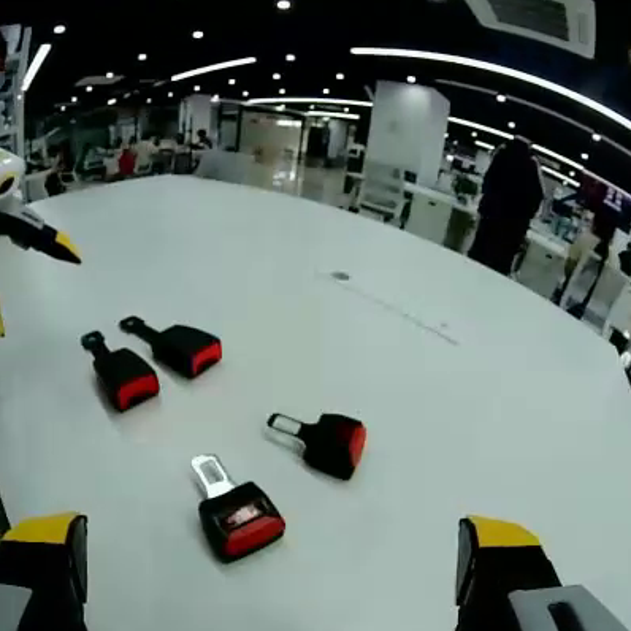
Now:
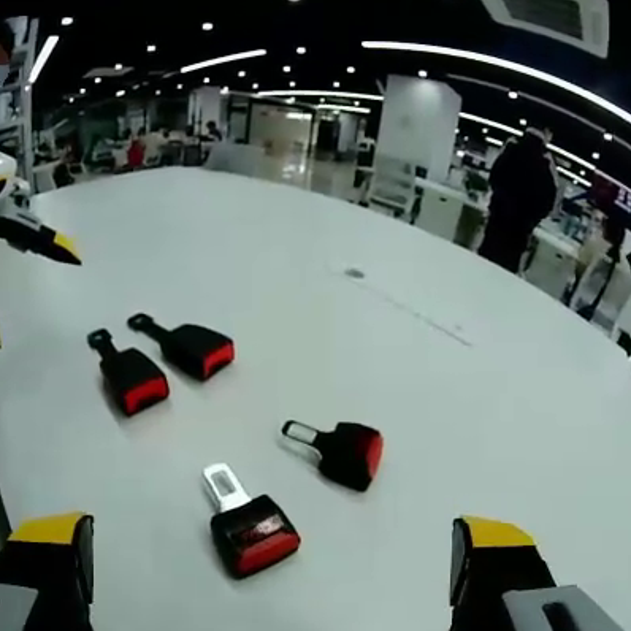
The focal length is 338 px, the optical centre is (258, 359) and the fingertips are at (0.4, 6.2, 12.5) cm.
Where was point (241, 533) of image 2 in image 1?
[227, 517]
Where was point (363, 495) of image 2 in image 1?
[348, 483]
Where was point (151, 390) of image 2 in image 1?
[142, 387]
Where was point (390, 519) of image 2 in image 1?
[376, 507]
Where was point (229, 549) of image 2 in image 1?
[216, 534]
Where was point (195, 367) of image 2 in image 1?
[184, 365]
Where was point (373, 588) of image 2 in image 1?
[359, 573]
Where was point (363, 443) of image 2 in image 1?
[346, 433]
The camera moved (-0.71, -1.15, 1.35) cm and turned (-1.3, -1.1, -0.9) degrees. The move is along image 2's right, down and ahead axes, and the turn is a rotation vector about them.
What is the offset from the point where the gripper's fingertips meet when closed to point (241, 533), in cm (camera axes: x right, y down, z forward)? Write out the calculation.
Same point in image 1: (227, 517)
Lens distortion: too large to triangulate
Depth ≈ 20.3 cm
Right of the camera ≈ -1.1 cm
Down from the camera ≈ 11.6 cm
Offset = (right, down, depth) − fingertips = (-1.1, 11.6, 20.3) − (0.4, 6.2, 12.5) = (-1.5, 5.4, 7.8) cm
Would closing now pinch that exact spot? no
